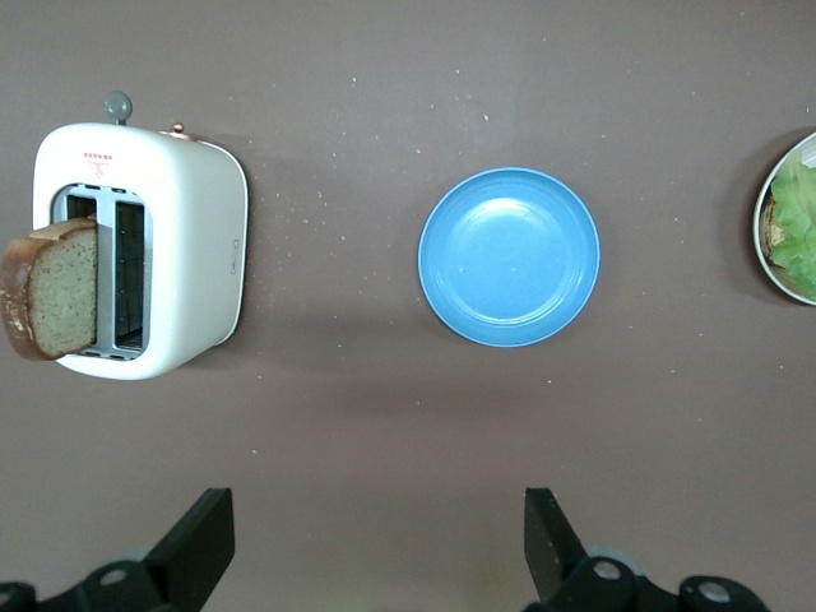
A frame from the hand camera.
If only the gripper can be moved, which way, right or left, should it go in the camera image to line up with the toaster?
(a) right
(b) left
b
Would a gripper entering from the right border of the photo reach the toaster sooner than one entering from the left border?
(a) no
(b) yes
a
